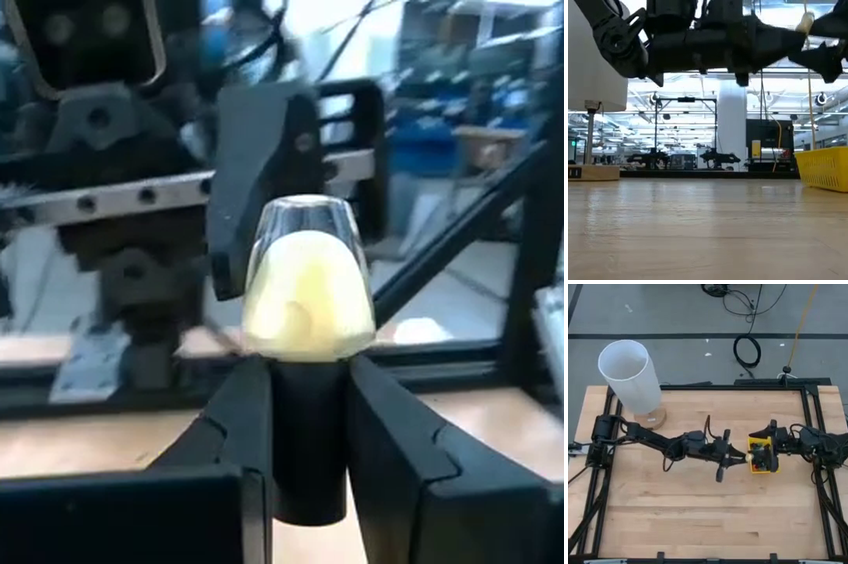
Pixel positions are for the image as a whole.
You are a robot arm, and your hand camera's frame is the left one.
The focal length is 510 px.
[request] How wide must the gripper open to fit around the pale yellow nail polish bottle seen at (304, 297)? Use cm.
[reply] 2.2 cm
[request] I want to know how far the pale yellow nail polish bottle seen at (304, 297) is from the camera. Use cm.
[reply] 9.3 cm
